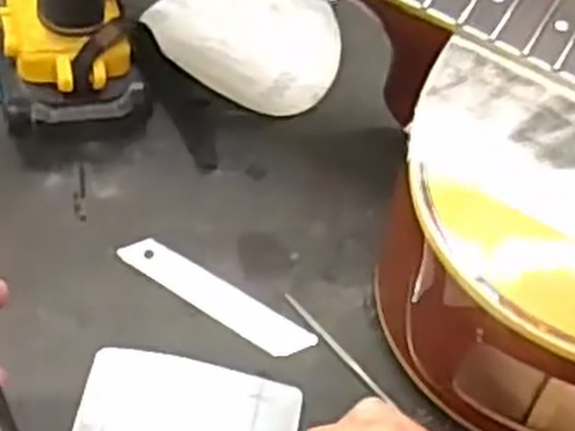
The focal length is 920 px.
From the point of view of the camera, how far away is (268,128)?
513 mm

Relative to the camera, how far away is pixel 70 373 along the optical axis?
0.427 metres

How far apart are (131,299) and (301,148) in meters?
0.126

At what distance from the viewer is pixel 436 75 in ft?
1.306

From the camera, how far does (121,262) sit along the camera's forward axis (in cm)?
45.9

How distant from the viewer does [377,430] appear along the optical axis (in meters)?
0.327

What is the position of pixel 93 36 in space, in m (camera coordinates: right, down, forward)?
(-0.097, -0.090, 0.460)

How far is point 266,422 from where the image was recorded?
41.5 centimetres

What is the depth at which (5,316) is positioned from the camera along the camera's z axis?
43.4 centimetres

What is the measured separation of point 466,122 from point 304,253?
12.4 cm

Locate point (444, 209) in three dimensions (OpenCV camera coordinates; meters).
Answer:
(0.061, -0.003, 0.359)

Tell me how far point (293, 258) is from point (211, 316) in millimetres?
52

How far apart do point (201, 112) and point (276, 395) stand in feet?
0.576

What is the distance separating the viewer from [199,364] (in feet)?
1.407

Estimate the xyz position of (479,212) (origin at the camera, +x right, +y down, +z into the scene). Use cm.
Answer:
(7.4, -0.1, 35.9)

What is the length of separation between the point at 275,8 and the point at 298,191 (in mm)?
128

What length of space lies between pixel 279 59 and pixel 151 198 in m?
0.120

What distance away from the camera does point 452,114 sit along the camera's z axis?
0.384m
